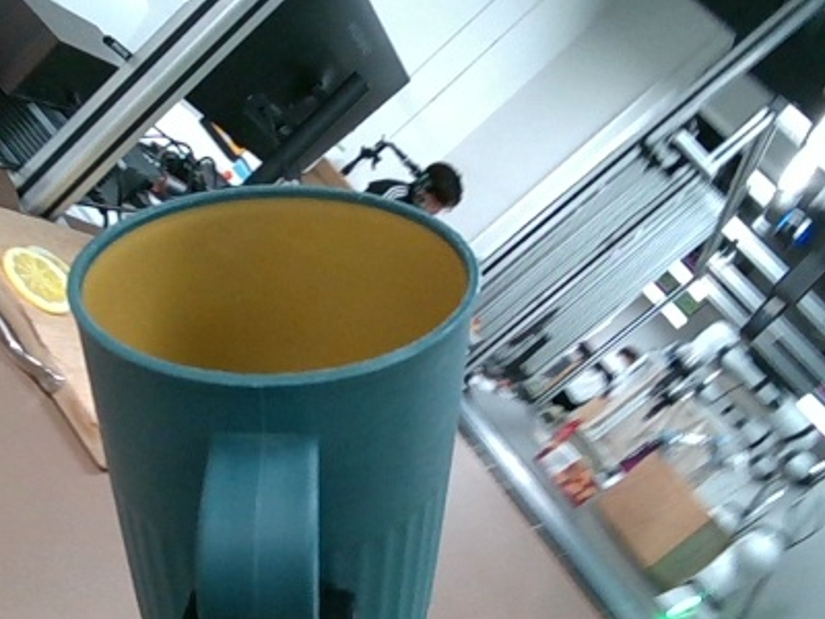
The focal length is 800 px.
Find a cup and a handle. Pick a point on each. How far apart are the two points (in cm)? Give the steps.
Cup: pixel (275, 333), depth ≈ 18.9 cm
Handle: pixel (256, 572), depth ≈ 10.8 cm
Gap across the image ≈ 3.2 cm
Depth gap = 18.9 - 10.8 = 8.1 cm
Total distance = √(gap across the image² + depth gap²) = √(3.2² + 8.1²) = 8.7 cm
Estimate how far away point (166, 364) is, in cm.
12.3
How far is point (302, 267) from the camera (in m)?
0.183
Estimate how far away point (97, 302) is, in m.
0.152
